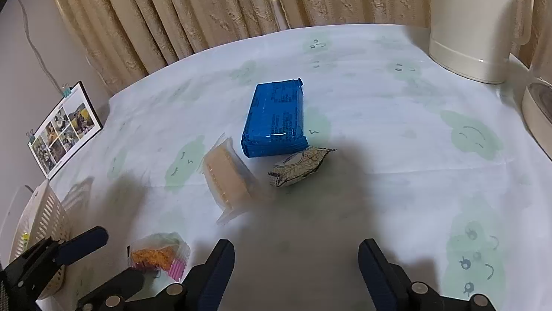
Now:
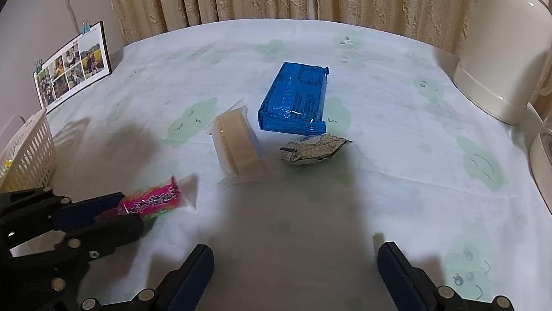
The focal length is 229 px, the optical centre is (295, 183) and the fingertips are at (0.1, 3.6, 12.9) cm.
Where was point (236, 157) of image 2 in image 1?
[227, 193]
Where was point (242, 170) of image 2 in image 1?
[235, 204]
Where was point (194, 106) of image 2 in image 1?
[184, 147]
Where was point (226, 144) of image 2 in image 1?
[217, 182]
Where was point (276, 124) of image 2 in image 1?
[260, 149]
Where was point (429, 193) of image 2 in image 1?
[420, 181]
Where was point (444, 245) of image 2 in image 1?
[443, 230]
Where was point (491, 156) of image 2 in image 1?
[480, 124]
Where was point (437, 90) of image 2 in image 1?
[414, 69]
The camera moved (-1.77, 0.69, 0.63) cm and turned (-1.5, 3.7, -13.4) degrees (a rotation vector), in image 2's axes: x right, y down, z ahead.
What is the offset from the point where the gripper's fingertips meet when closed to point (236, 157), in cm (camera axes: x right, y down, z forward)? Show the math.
Match in image 1: (227, 193)
Lens distortion: small
Without the rotation = (227, 193) rotated by (1.5, -3.7, 13.4) degrees = (211, 169)
Shift in x = 211 − 236 = -25 px
Pixels from centre = 211 − 295 = -84 px
Depth = (focal length × move right − pixels from centre × move ahead) ÷ shift = (229 × (-1.77) − (-84) × 0.63) ÷ (-25) = (-405.33 − (-52.92)) ÷ (-25) = -352.41 ÷ (-25) = 14.1 cm
Right of the camera = (x − centre x) × depth ÷ focal length = (236 − 295) × 14.1 ÷ 229 = -3.6 cm
Down from the camera = (y − centre y) × depth ÷ focal length = (157 − 183) × 14.1 ÷ 229 = -1.6 cm
From the fingertips = (right, down, depth) − fingertips = (-3.6, -1.6, 14.1) − (0.1, 3.6, 12.9) = (-3.7, -5.2, 1.2) cm
Between the fingers? no
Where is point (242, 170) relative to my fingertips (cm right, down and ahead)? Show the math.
Match in image 1: (235, 204)
Lens distortion: small
Without the rotation = (235, 204) rotated by (1.5, -3.7, 13.4) degrees = (216, 182)
Shift in x = 216 − 242 = -26 px
Pixels from centre = 216 − 295 = -79 px
Depth = (focal length × move right − pixels from centre × move ahead) ÷ shift = (229 × (-1.77) − (-79) × 0.63) ÷ (-26) = (-405.33 − (-49.77)) ÷ (-26) = -355.56 ÷ (-26) = 13.7 cm
Right of the camera = (x − centre x) × depth ÷ focal length = (242 − 295) × 13.7 ÷ 229 = -3.2 cm
Down from the camera = (y − centre y) × depth ÷ focal length = (170 − 183) × 13.7 ÷ 229 = -0.8 cm
From the fingertips = (right, down, depth) − fingertips = (-3.2, -0.8, 13.7) − (0.1, 3.6, 12.9) = (-3.3, -4.4, 0.8) cm
Between the fingers? no
